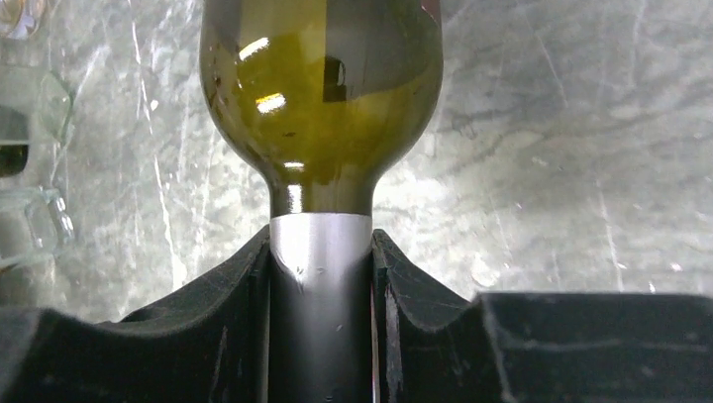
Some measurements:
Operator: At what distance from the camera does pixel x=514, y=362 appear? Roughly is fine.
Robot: Roughly 3 cm
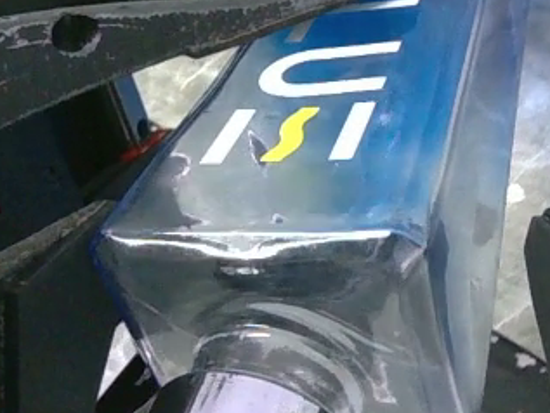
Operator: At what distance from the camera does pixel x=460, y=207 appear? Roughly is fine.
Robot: Roughly 13 cm
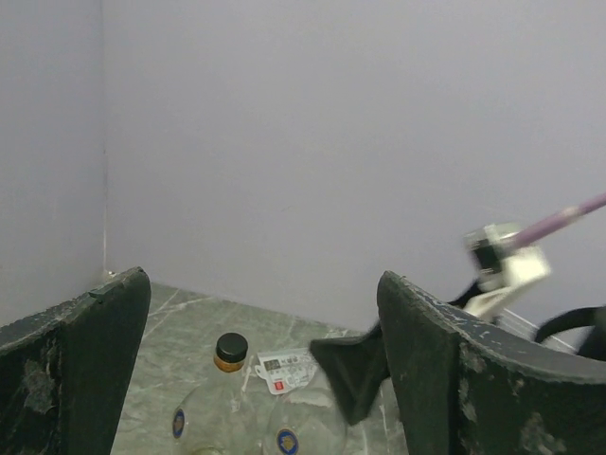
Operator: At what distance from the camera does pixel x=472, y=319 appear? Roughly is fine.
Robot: Roughly 10 cm
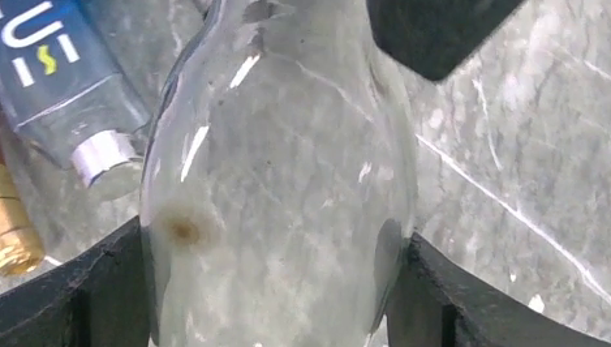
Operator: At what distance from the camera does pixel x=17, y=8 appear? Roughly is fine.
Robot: Roughly 29 cm
